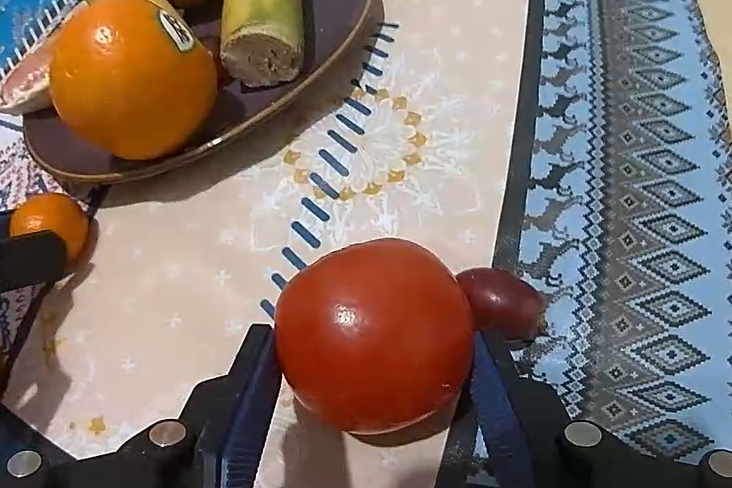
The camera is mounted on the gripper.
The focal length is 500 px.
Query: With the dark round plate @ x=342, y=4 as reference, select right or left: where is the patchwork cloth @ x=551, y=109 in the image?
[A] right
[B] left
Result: [A] right
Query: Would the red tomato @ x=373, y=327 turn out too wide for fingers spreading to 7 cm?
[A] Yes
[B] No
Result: [B] No
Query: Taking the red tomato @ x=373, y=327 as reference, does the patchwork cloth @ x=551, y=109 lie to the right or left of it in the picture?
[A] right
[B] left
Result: [A] right
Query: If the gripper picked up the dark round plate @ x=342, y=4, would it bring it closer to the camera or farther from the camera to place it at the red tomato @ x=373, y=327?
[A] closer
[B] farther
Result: [A] closer
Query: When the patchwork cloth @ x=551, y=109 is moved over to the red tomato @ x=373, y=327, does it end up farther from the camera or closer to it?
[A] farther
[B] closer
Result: [B] closer
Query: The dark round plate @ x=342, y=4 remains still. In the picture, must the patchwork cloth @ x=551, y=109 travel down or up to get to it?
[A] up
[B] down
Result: [A] up
